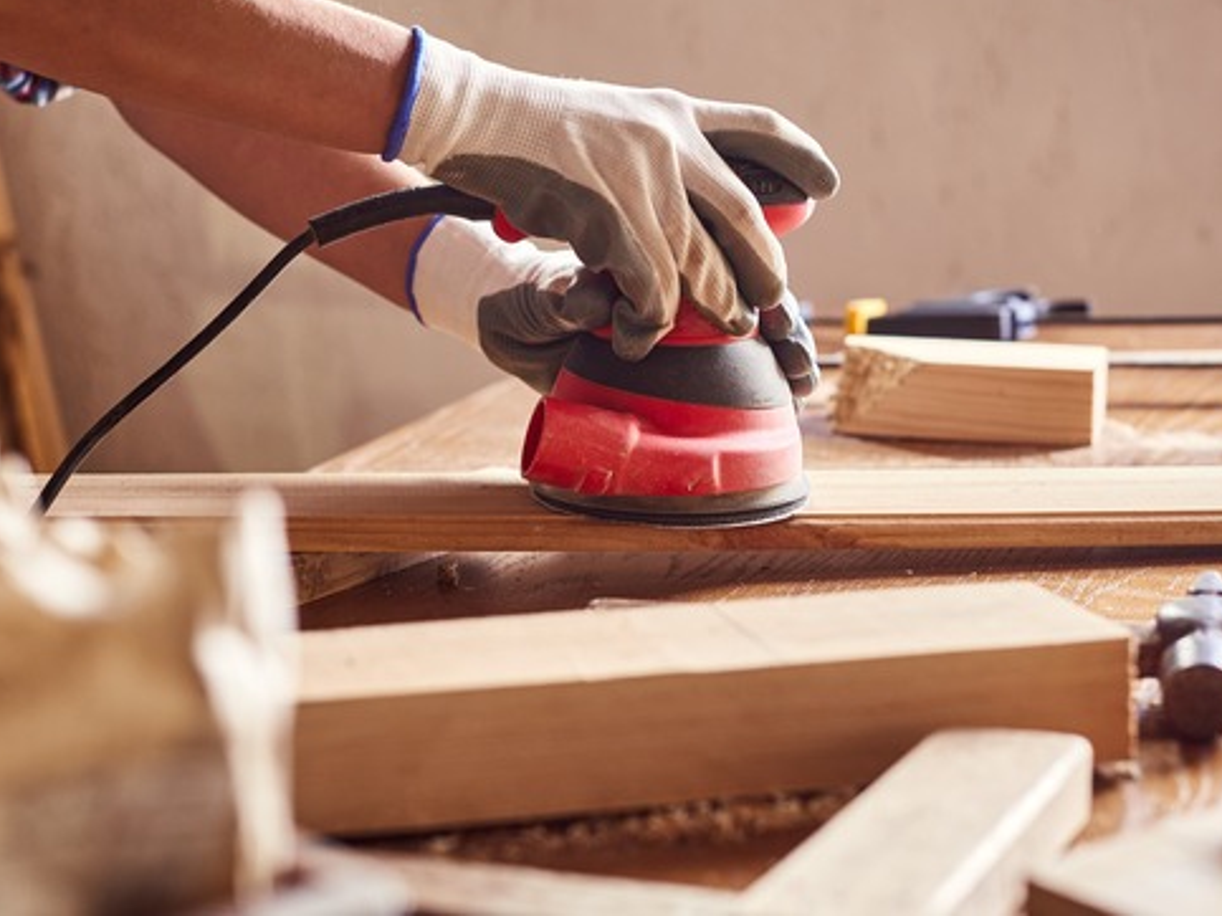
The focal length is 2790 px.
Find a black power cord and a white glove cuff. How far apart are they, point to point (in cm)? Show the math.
Black power cord: pixel (251, 292), depth ≈ 137.6 cm
White glove cuff: pixel (441, 102), depth ≈ 129.0 cm
Offset across the image ≈ 13.1 cm
Depth offset = 137.6 − 129.0 = 8.6 cm
Straight-line distance = √(offset across the image² + depth offset²) = √(13.1² + 8.6²) = 15.7 cm
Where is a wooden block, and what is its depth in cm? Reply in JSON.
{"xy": [681, 699], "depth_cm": 99.9}
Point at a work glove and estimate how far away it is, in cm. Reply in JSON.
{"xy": [613, 183], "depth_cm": 129.4}
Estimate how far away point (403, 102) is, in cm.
129.0
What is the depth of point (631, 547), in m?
1.302
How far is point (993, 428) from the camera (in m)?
1.620
